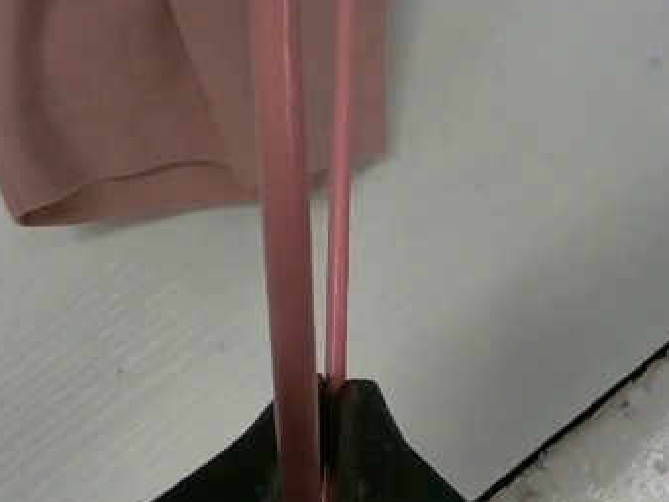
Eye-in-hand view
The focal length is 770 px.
The nearer to the camera, of the spot at [26, 306] and the shirt seen at [91, 0], is the shirt seen at [91, 0].
Between the spot at [361, 395] and the spot at [548, 434], the object deeper in the scene is the spot at [548, 434].
The estimated depth of the spot at [236, 367] from the camera is 27 cm.
The depth at the spot at [0, 134] is 21 cm.
